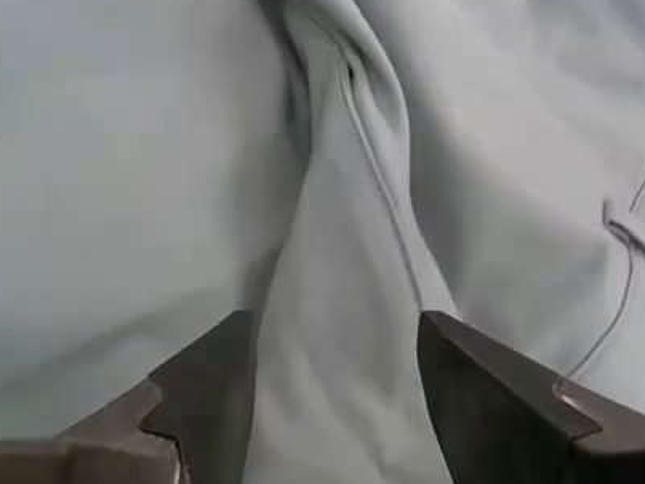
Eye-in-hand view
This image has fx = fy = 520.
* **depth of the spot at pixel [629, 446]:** 5.8 centimeters
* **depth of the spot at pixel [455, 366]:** 8.7 centimeters
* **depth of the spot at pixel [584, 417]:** 6.4 centimeters
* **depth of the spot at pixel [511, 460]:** 7.1 centimeters
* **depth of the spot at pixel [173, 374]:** 7.4 centimeters
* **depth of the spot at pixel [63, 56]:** 12.1 centimeters
